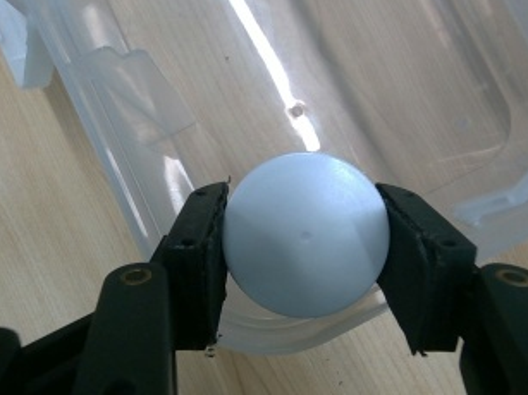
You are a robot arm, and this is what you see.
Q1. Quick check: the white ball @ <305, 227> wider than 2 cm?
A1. Yes

